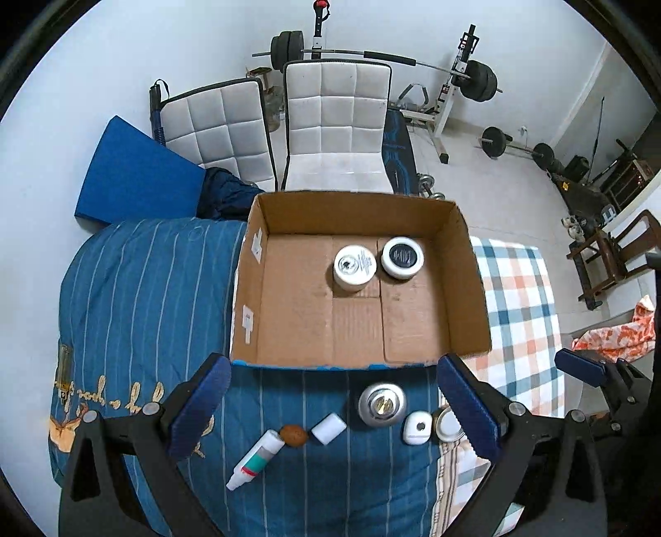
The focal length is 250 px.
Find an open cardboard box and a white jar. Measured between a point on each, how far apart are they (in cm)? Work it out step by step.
Open cardboard box: at (467, 256), depth ~ 35.1 cm
White jar: at (354, 264), depth ~ 39.9 cm
Offset across the image ~ 17.4 cm
Depth offset = 39.9 - 35.1 = 4.8 cm
Total distance = sqrt(offset across the image**2 + depth offset**2) = sqrt(17.4**2 + 4.8**2) = 18.0 cm
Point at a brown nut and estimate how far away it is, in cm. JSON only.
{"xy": [294, 436], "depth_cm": 31.3}
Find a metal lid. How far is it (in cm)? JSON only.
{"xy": [448, 424], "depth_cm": 32.6}
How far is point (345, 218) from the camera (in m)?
0.420
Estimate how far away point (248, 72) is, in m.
1.258
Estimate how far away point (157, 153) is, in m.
0.552
